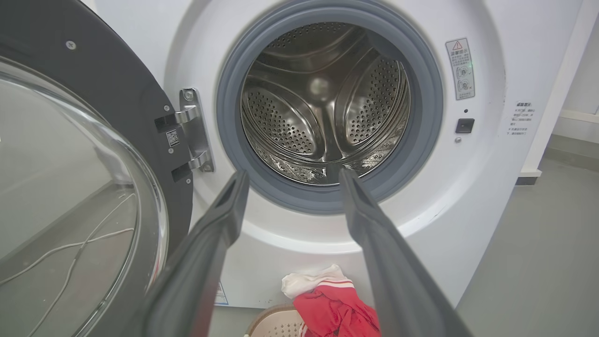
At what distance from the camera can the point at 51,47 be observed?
19.0 centimetres

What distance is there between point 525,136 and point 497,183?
80 mm

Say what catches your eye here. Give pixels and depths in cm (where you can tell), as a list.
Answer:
- drum (328, 102): 72.5 cm
- open door (84, 178)

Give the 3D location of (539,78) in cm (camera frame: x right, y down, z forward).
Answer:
(31.5, -10.8, 28.0)

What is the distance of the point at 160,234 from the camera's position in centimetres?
23.8

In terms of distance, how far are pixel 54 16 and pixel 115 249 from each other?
252 mm

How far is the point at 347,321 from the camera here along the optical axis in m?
0.403

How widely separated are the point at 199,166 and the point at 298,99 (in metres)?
0.434

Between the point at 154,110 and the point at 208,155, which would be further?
the point at 208,155

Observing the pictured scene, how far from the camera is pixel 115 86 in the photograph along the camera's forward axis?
0.799 feet

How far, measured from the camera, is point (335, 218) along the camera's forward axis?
43.9 centimetres

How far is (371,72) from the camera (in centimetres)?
68.3

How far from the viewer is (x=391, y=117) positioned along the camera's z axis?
0.726m

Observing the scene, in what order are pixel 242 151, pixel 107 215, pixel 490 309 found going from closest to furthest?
pixel 107 215 < pixel 242 151 < pixel 490 309

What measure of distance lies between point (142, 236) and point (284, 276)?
0.317m

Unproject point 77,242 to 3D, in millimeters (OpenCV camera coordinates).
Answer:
(-242, 89, 245)

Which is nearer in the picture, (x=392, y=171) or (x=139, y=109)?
(x=139, y=109)

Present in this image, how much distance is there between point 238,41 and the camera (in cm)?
31.6
